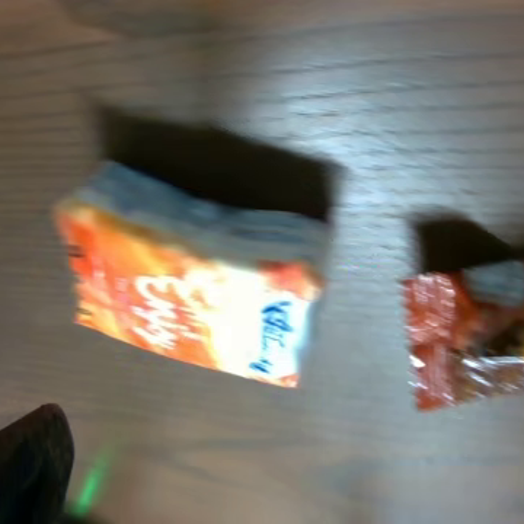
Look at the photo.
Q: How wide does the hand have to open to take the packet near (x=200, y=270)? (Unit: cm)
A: 4.6 centimeters
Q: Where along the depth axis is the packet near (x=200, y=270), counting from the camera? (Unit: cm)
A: 11.6 centimeters
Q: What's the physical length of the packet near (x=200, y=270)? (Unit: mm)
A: 67 millimeters
